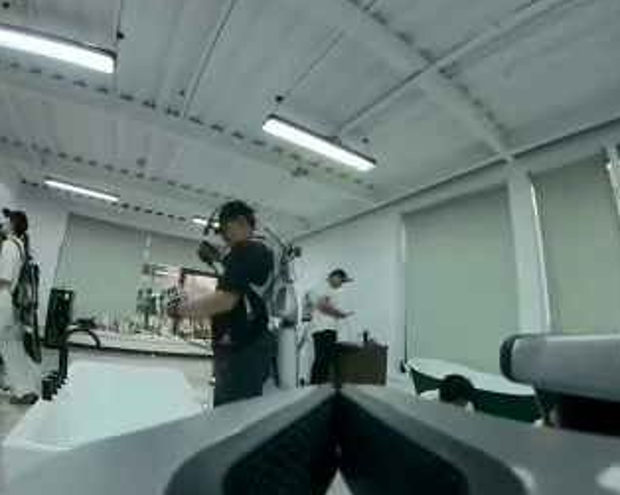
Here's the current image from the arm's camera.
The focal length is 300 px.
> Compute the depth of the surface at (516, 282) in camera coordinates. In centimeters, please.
244.4
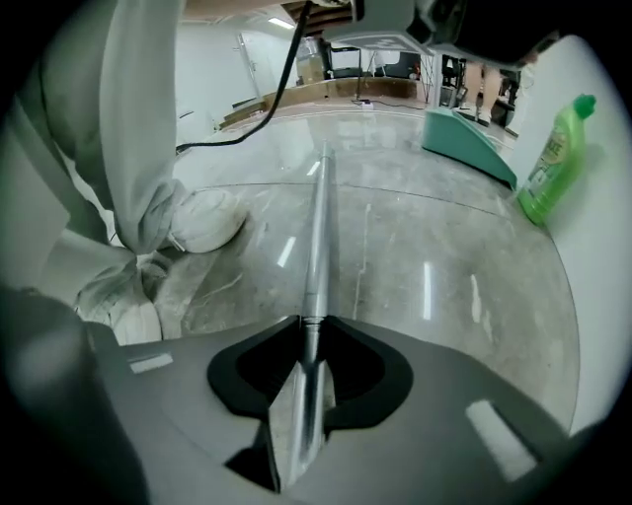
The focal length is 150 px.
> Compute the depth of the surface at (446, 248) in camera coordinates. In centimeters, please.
14.9
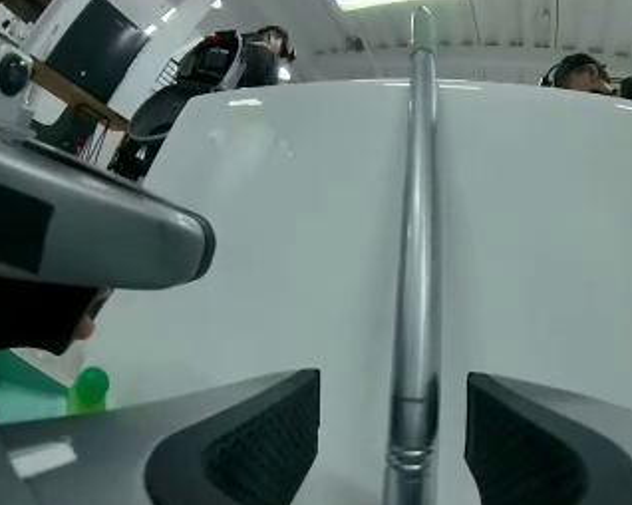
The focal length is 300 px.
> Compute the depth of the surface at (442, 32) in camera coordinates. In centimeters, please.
212.5
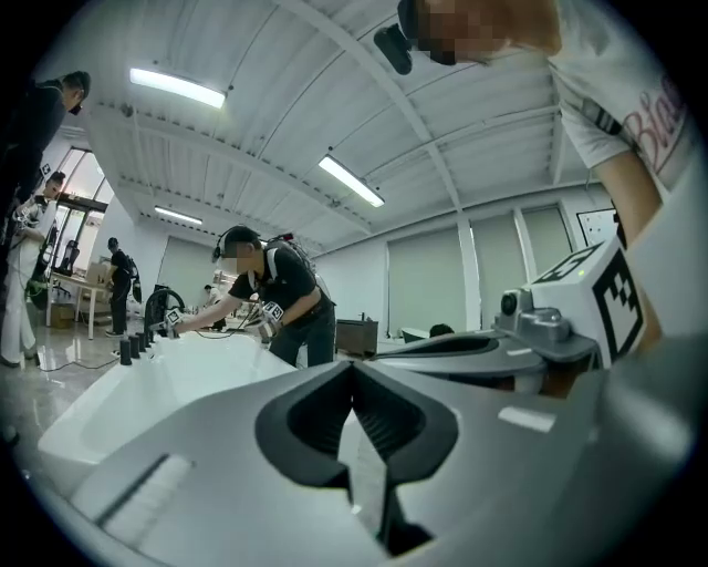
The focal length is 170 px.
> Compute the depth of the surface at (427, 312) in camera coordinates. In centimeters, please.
277.7
